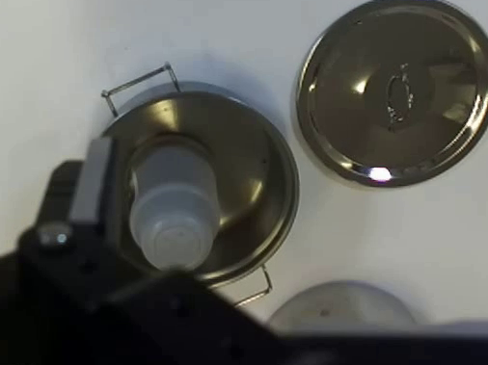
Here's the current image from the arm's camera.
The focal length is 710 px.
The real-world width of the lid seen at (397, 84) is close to 98 millimeters.
